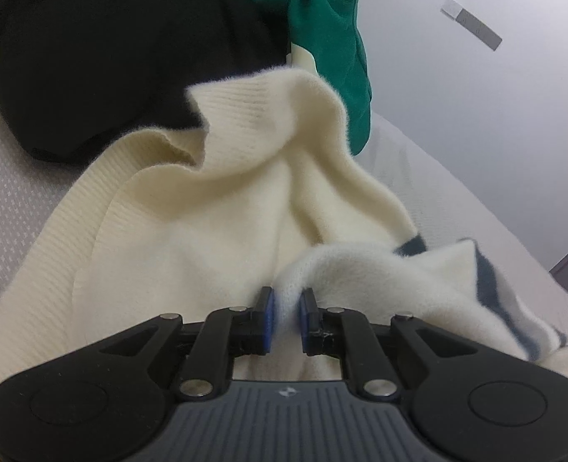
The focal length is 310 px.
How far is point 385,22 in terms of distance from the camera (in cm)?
120.7

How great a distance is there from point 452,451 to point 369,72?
63.48 inches

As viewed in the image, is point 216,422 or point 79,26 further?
point 79,26

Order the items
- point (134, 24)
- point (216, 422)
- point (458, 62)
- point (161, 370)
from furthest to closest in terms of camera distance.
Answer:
point (458, 62) > point (134, 24) > point (161, 370) > point (216, 422)

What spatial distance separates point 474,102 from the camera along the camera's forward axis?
1230 millimetres

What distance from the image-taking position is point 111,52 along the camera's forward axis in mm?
160

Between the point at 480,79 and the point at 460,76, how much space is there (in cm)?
10.9

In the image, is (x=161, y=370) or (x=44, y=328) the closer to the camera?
(x=161, y=370)

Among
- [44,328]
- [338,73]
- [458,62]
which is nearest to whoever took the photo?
[44,328]

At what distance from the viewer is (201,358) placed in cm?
7.4

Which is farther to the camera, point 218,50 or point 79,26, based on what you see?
point 218,50

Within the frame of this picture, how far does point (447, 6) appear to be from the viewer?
103.6 centimetres

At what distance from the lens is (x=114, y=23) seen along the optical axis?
150 millimetres

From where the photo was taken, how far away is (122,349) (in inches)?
3.06

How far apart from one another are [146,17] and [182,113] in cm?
8.6

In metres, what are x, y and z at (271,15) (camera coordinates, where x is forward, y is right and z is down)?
(0.229, -0.013, -0.191)

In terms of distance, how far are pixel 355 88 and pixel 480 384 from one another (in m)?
0.38

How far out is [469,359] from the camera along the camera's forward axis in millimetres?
65

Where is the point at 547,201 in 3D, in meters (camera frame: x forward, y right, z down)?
(1.273, 1.468, -0.166)

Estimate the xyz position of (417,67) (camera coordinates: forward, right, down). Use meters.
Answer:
(1.262, 0.641, -0.794)

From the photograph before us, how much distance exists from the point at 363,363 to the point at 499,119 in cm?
165.8

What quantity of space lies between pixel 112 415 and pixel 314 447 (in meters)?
0.04

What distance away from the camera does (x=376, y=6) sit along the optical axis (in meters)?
1.18
